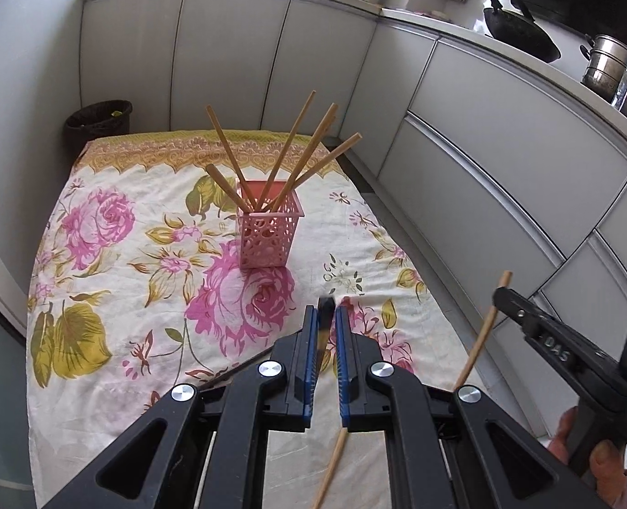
**Which sits in front relative to the camera, the loose chopstick near [329, 477] or the pink lattice holder near [267, 233]? Answer in JSON.**
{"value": "loose chopstick"}

**Camera distance of the floral cloth near [101, 277] in cm? Answer in JSON.**
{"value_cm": 30.4}

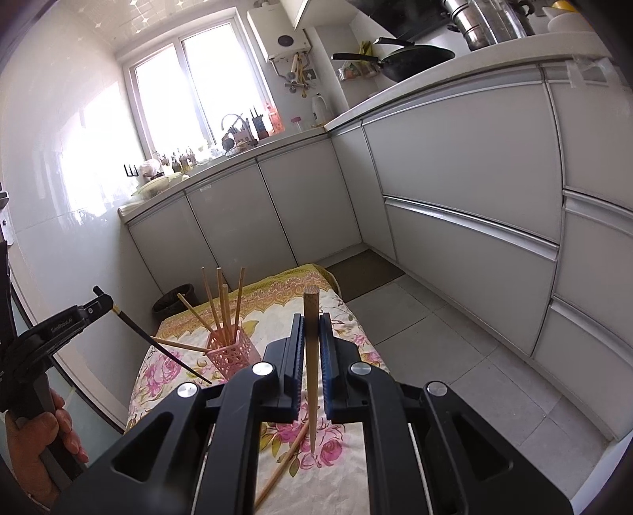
**Which sits in front relative to the camera, the loose wooden chopstick near [285, 464] or the pink basket near [234, 357]? Answer in JSON.**
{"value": "loose wooden chopstick"}

**Camera distance of point [468, 190] in cm? Answer in JSON.**
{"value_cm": 48.4}

